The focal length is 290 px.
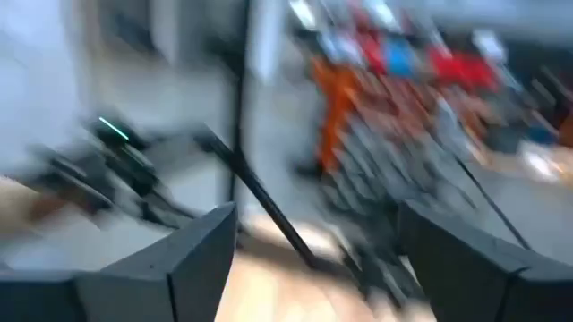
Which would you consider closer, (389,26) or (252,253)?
(252,253)

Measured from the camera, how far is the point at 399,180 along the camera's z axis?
2205mm

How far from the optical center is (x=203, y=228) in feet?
0.262

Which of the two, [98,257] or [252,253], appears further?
[98,257]

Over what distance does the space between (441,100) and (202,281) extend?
2.310 meters

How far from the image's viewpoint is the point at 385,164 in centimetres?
220.1

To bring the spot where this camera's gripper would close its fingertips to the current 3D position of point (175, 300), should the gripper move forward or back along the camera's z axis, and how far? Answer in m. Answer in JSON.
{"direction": "back", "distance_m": 0.048}

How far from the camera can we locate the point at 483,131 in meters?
2.017

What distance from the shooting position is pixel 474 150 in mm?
2039

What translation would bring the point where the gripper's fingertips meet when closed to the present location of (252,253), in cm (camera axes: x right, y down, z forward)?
(-10.1, 22.1, 65.3)

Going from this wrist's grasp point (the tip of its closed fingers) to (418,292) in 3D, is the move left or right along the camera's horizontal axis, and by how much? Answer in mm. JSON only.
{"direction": "right", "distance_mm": 190}

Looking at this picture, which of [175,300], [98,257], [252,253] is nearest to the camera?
[175,300]

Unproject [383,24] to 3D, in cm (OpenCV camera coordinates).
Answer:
(68.5, -98.1, 205.2)

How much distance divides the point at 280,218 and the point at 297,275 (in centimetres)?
18.9

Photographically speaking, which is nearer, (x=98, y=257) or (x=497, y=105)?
(x=98, y=257)

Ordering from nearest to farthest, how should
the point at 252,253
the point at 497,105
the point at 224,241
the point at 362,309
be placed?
the point at 224,241 → the point at 362,309 → the point at 252,253 → the point at 497,105

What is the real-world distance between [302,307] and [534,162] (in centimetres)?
212.6

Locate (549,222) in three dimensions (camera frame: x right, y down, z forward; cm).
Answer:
(196.2, 44.9, 215.3)

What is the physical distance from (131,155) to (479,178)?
2.255 meters

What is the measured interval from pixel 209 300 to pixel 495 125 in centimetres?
243.1

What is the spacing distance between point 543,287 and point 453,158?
7.700 ft

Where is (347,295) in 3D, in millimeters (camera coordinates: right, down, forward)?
(143, 315, 682)

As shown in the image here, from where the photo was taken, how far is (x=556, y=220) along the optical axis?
2147 millimetres

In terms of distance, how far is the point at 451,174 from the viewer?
2114 mm

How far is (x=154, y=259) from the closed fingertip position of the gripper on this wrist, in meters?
0.061

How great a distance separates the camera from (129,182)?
0.559 m

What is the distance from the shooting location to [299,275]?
0.722 meters
